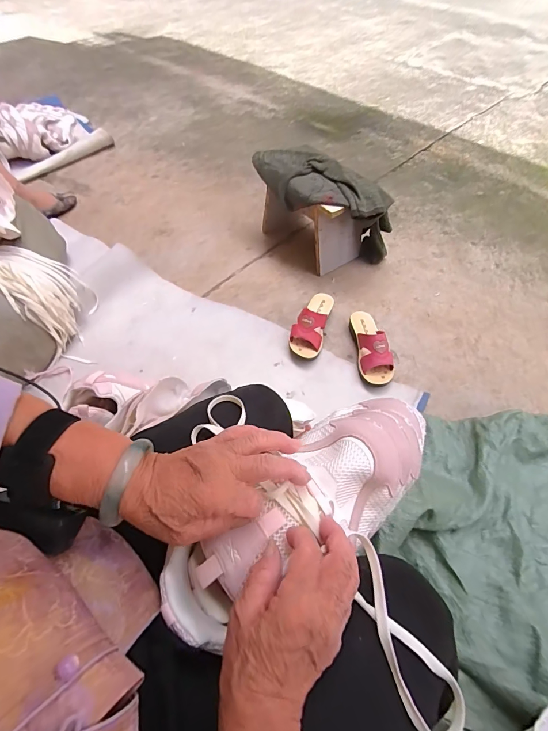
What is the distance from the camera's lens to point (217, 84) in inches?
78.59

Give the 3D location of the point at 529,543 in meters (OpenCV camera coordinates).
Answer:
(0.483, 0.337, 0.672)

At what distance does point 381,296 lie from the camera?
1041 mm

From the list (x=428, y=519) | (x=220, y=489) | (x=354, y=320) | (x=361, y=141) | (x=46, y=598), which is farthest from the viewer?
(x=361, y=141)

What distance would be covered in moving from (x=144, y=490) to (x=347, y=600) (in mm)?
165

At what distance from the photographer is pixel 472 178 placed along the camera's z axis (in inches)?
55.27

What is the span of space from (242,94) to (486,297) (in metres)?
1.710

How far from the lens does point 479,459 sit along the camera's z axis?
71.9 cm

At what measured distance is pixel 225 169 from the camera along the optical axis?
1.464 meters

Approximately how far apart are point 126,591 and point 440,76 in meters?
2.713

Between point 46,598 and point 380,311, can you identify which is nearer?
point 46,598

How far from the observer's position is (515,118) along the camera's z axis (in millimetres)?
1702

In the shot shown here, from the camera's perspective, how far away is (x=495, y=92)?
1870 millimetres

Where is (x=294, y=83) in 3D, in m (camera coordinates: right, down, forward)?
(0.114, -1.576, 1.984)

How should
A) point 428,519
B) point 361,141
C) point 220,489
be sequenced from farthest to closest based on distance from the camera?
point 361,141 > point 428,519 > point 220,489

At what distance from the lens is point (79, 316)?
38.41 inches

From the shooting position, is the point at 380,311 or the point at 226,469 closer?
the point at 226,469

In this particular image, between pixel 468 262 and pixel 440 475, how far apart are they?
746 mm

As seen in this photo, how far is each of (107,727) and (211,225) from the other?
4.191 feet

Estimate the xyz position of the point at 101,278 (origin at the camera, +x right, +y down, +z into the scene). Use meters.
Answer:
(-0.509, -0.256, 1.049)

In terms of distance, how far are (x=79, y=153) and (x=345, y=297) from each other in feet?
4.375

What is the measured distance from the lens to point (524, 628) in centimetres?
58.6
